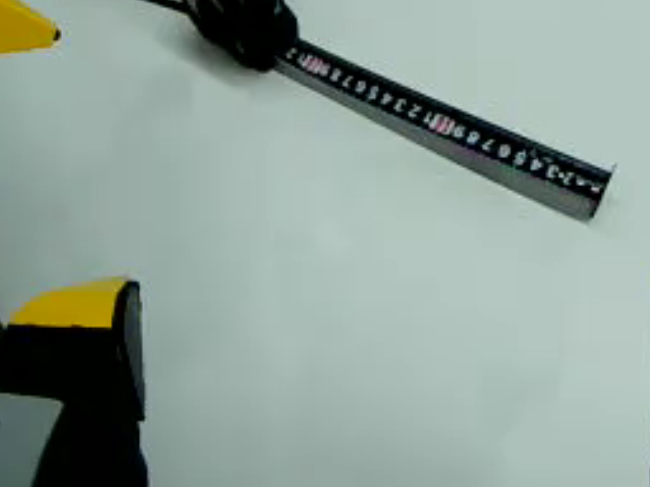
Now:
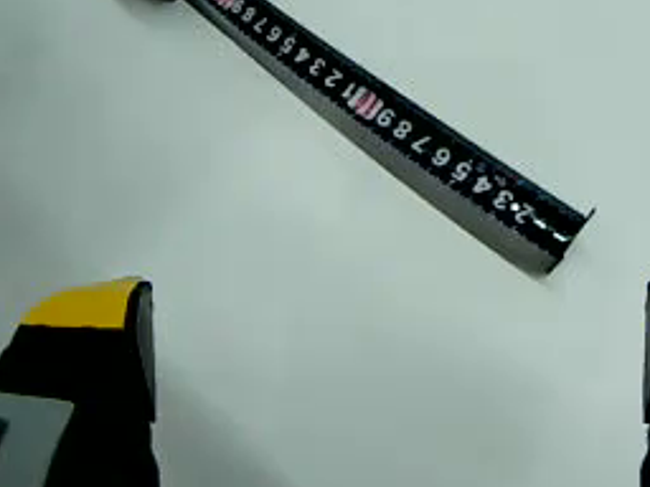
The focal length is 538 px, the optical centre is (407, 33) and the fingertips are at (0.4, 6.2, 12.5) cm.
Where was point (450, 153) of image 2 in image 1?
[510, 147]
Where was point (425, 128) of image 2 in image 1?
[489, 133]
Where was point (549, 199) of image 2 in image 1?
[584, 165]
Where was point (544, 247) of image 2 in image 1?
[587, 196]
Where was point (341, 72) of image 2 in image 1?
[419, 105]
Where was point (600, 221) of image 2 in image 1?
[623, 175]
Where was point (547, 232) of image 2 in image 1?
[586, 187]
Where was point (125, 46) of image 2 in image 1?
[230, 111]
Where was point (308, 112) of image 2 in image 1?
[399, 139]
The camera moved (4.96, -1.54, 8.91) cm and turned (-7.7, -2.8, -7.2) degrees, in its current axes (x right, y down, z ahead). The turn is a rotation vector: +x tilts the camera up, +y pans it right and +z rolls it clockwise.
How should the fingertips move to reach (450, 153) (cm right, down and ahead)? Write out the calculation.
In image 1: (510, 147)
Lens distortion: small
Corrected for the turn = (510, 147) rotated by (7.7, 2.8, 7.2) degrees = (525, 87)
Parallax in x = 525 − 450 = 75 px
Pixels from centre = 525 − 407 = 118 px
Depth = (focal length × move right − pixels from centre × move ahead) ÷ parallax = (538 × 4.96 − 118 × 8.91) ÷ 75 = (2668.48 − 1051.38) ÷ 75 = 1617.1 ÷ 75 = 21.6 cm
Right of the camera = (x − centre x) × depth ÷ focal length = (450 − 407) × 21.6 ÷ 538 = 1.7 cm
Down from the camera = (y − centre y) × depth ÷ focal length = (153 − 33) × 21.6 ÷ 538 = 4.8 cm
From the fingertips = (right, down, depth) − fingertips = (1.7, 4.8, 21.6) − (0.4, 6.2, 12.5) = (1.3, -1.4, 9.1) cm
Would the fingertips close on that exact spot? no
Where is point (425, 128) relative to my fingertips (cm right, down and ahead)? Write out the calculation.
In image 1: (489, 133)
Lens distortion: small
Corrected for the turn = (489, 133) rotated by (7.7, 2.8, 7.2) degrees = (506, 71)
Parallax in x = 506 − 425 = 81 px
Pixels from centre = 506 − 407 = 99 px
Depth = (focal length × move right − pixels from centre × move ahead) ÷ parallax = (538 × 4.96 − 99 × 8.91) ÷ 81 = (2668.48 − 882.09) ÷ 81 = 1786.39 ÷ 81 = 22.1 cm
Right of the camera = (x − centre x) × depth ÷ focal length = (425 − 407) × 22.1 ÷ 538 = 0.7 cm
Down from the camera = (y − centre y) × depth ÷ focal length = (128 − 33) × 22.1 ÷ 538 = 3.9 cm
From the fingertips = (right, down, depth) − fingertips = (0.7, 3.9, 22.1) − (0.4, 6.2, 12.5) = (0.3, -2.3, 9.6) cm
Would the fingertips close on that exact spot? no
